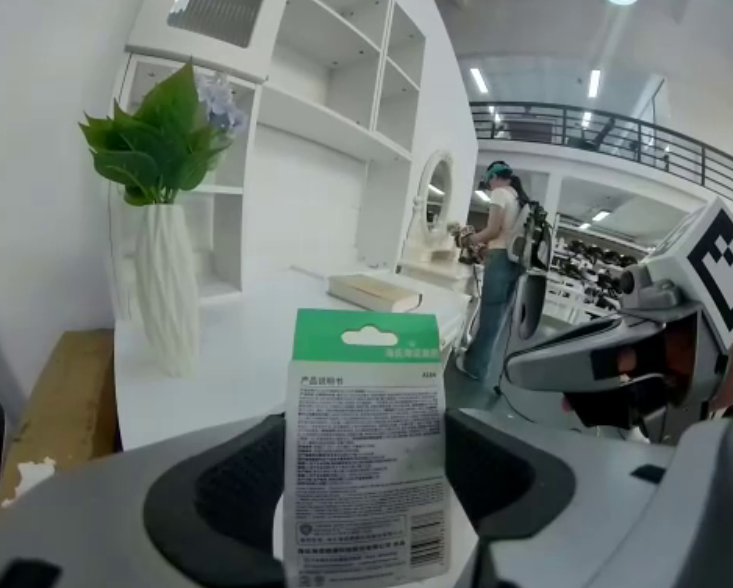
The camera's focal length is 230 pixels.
Q: Which one is closer to the lens, the small packet or pixel (x=519, y=133), in this image? Reply in plain English.
A: Closer: the small packet
Q: Not the pixel distance, the real one: how far is pixel (x=479, y=379) from pixel (x=161, y=276)? Reply in plain English.
A: They're about 1.866 meters apart.
Q: Which one is closer to the lens, pixel (x=402, y=182) or pixel (x=479, y=355), in this image? Reply in plain English.
A: I'd say pixel (x=402, y=182).
